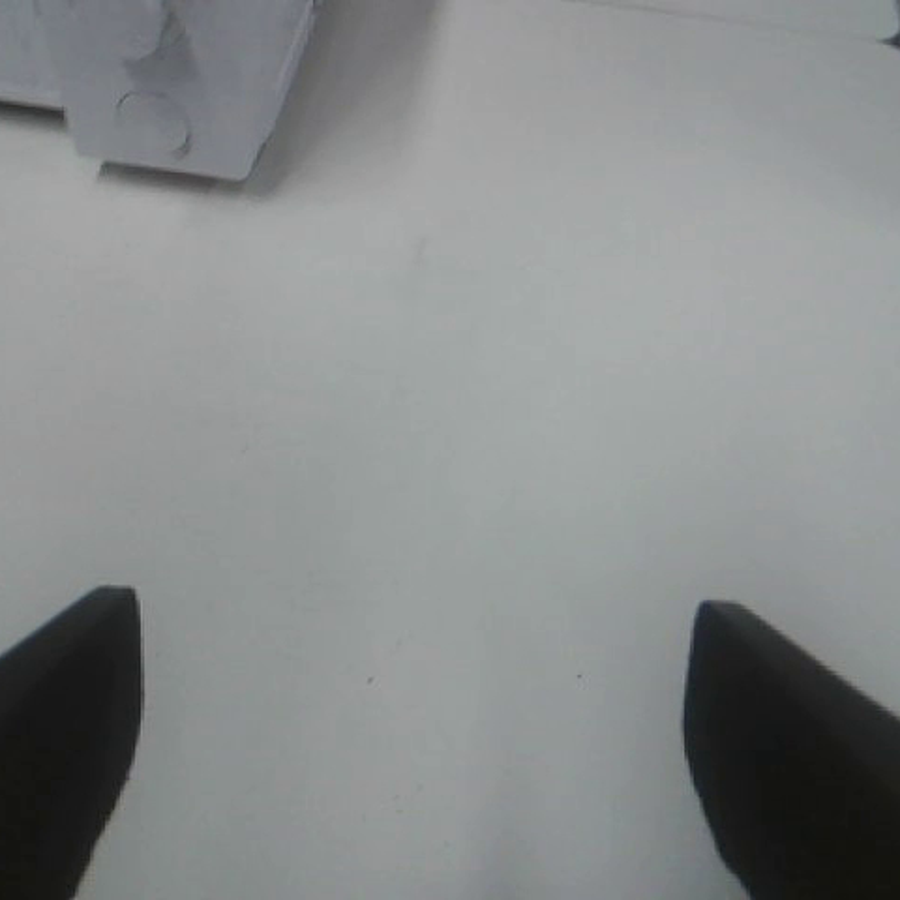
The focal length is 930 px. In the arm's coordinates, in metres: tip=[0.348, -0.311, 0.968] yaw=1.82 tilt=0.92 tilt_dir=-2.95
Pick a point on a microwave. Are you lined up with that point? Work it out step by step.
Microwave: at (173, 85)
Where the gripper would land if lowered straight down: (362, 868)
Gap right in the image ≈ -0.100 m
Gap up in the image ≈ 0.332 m
Image right, in the arm's axes = (cos(yaw), sin(yaw)) = (cos(1.82), sin(1.82)) = (-0.247, 0.969)
Image up, in the arm's axes = (-sin(yaw), cos(yaw)) = (-0.969, -0.247)
Move = gap right × image right + gap up × image up = -0.100 × (-0.247, 0.969) + 0.332 × (-0.969, -0.247) = (-0.297, -0.179) m
New position = tip + move = (0.348, -0.311) + (-0.297, -0.179) = (0.051, -0.490) m
Length of the move = √((-0.297)² + (-0.179)²) = 0.347 m
Lined up (within 0.02 m)? 0.347 ≥ 0.02, so no
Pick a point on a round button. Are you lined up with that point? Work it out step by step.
Round button: at (152, 122)
Where the gripper would land if lowered straight down: (362, 868)
Gap right in the image ≈ -0.114 m
Gap up in the image ≈ 0.332 m
Image right, in the arm's axes = (cos(yaw), sin(yaw)) = (cos(1.82), sin(1.82)) = (-0.247, 0.969)
Image up, in the arm's axes = (-sin(yaw), cos(yaw)) = (-0.969, -0.247)
Move = gap right × image right + gap up × image up = -0.114 × (-0.247, 0.969) + 0.332 × (-0.969, -0.247) = (-0.294, -0.192) m
New position = tip + move = (0.348, -0.311) + (-0.294, -0.192) = (0.054, -0.503) m
Length of the move = √((-0.294)² + (-0.192)²) = 0.351 m
Lined up (within 0.02 m)? 0.351 ≥ 0.02, so no
